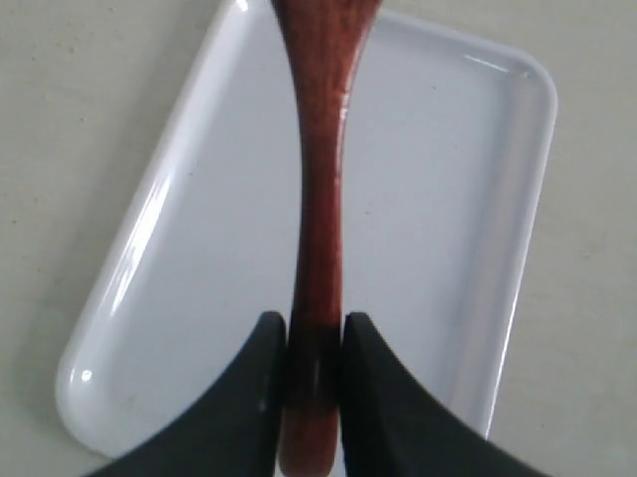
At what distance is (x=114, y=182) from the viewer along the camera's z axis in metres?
0.259

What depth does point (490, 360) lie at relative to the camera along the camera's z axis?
24.3cm

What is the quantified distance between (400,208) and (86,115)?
6.99 inches

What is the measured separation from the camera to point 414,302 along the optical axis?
0.251m

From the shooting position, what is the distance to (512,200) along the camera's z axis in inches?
10.48

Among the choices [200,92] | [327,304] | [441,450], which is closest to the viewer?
[441,450]

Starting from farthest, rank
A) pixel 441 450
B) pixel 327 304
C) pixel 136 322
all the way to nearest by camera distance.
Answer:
1. pixel 136 322
2. pixel 327 304
3. pixel 441 450

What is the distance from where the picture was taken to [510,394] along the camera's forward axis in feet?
0.796

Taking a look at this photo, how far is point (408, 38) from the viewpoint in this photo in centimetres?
28.7

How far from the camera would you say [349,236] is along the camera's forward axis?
0.846ft

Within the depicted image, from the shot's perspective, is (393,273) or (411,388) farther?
(393,273)

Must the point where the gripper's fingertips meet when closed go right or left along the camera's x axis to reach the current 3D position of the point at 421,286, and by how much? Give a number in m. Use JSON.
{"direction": "right", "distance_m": 0.055}

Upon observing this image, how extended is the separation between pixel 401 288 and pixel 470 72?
0.437 ft

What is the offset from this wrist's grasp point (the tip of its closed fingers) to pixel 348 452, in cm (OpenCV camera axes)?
(0.7, 1.5, -2.1)

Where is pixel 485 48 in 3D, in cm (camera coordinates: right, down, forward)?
(9.6, -9.7, 28.3)

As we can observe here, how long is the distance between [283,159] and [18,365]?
163mm

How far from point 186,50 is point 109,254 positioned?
12.3 cm

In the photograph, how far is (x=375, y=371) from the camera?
0.089 metres

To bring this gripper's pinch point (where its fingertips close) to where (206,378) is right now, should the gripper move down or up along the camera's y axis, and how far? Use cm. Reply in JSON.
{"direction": "down", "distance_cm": 4.5}

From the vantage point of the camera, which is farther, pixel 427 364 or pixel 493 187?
pixel 493 187

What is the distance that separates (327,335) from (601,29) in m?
0.294

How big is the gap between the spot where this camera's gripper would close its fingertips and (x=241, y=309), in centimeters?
13.2

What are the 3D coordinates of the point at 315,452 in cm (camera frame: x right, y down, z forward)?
(0.0, 5.0, 10.4)

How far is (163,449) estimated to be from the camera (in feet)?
0.212

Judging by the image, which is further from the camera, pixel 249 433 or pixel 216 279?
pixel 216 279

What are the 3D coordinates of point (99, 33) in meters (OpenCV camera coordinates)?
(-0.124, -0.105, 0.281)

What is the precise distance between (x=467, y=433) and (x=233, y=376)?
39 mm
